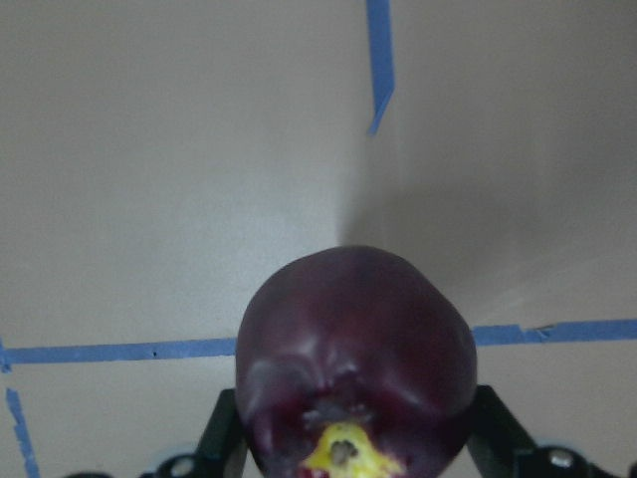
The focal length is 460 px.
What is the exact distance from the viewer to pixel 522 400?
0.223m

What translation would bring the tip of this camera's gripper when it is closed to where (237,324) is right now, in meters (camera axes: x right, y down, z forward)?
(-0.055, -0.013, 0.081)

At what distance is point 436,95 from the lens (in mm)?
201

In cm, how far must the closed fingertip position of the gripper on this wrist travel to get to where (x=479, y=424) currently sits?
4.6

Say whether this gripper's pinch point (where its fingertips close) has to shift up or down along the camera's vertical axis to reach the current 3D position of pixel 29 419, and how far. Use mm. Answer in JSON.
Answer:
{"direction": "down", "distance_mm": 53}

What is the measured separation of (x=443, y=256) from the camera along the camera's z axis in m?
0.215

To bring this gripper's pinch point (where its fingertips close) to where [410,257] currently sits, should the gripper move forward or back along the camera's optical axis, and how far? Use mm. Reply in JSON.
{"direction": "forward", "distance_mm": 57}

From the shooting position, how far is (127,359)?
258mm

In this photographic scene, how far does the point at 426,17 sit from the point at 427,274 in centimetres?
11.3

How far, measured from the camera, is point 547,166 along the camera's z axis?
0.199m

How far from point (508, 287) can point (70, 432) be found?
0.263 m

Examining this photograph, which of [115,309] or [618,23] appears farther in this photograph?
[115,309]

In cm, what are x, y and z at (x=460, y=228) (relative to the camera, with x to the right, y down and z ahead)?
(6.4, -0.5, 21.1)

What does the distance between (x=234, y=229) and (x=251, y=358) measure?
0.112 m

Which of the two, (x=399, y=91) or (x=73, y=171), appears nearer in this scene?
(x=399, y=91)

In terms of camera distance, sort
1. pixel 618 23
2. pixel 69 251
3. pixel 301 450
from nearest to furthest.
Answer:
pixel 301 450, pixel 618 23, pixel 69 251

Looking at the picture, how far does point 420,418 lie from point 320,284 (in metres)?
0.043

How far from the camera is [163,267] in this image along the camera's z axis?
0.794ft

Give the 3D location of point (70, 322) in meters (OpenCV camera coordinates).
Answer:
(-0.141, 0.047, 0.260)

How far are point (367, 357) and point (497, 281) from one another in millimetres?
121

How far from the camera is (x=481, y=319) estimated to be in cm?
21.8

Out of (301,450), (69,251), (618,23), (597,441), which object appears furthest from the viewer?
(69,251)

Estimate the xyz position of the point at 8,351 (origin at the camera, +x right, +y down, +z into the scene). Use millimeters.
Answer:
(-185, 66, 273)

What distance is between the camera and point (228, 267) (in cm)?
23.6

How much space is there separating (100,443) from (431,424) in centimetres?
23.8

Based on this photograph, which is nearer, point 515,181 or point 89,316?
point 515,181

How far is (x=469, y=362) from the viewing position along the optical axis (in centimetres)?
13.1
